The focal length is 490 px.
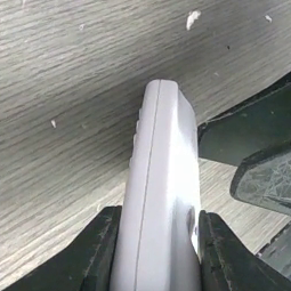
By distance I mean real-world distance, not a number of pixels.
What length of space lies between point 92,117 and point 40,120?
0.98 inches

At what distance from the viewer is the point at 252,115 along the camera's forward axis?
0.209 m

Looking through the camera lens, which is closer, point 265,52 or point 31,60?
point 31,60

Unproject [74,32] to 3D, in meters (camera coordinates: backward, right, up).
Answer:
(-0.179, -0.025, 0.040)

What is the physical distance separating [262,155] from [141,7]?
3.07 inches

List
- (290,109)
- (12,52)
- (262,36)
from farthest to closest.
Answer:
(262,36)
(290,109)
(12,52)

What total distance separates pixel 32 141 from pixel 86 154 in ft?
0.091

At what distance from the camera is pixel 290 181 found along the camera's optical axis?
0.173 m

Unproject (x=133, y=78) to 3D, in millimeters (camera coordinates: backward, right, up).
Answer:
(-208, -5, 28)

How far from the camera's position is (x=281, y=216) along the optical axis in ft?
1.219

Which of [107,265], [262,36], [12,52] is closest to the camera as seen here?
[107,265]

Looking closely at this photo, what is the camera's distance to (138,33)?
20.2 centimetres

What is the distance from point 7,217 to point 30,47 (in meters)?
0.063

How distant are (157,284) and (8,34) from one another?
0.319 feet

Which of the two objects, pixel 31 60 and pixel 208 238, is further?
pixel 31 60

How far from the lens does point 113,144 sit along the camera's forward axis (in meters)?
0.213

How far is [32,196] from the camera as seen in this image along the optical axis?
18.9cm

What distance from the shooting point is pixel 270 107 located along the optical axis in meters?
0.209

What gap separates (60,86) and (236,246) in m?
0.101

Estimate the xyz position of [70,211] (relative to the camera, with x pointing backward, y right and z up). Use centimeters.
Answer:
(-20.6, -3.1, -2.8)

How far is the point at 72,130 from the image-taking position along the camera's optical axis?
7.60 inches

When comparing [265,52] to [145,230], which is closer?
[145,230]

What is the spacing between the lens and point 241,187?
0.558 feet
